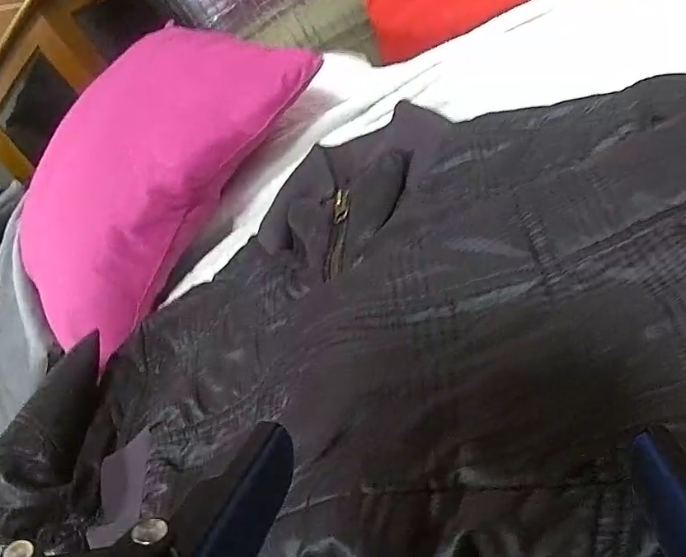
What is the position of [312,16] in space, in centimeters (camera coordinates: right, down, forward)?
(-8.0, -49.7, 87.9)

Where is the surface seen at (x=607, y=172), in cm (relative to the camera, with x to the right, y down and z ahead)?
(11.6, -4.9, 20.0)

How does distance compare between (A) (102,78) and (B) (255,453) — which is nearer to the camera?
(B) (255,453)

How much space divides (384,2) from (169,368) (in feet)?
1.805

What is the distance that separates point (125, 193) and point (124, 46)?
24.21 inches

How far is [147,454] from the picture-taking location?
26.2 cm

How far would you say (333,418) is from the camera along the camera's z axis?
178 millimetres

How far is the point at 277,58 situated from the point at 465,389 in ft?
1.231

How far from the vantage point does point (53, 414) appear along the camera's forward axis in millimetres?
329

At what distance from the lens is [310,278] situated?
310mm

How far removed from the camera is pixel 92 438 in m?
0.326

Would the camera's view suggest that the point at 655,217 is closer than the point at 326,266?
Yes

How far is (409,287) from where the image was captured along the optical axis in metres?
0.220

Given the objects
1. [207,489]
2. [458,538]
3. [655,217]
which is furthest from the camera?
[655,217]

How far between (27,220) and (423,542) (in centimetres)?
64.7

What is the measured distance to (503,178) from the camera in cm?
25.7

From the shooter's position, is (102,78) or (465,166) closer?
(465,166)

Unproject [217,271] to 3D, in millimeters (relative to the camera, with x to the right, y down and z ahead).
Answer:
(-108, -6, 425)

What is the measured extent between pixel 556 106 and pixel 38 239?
0.561 meters

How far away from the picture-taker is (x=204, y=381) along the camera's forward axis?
10.94 inches

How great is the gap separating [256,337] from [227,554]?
0.203 metres

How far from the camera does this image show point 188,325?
0.384 m

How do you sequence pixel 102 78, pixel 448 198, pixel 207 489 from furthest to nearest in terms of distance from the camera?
pixel 102 78, pixel 448 198, pixel 207 489
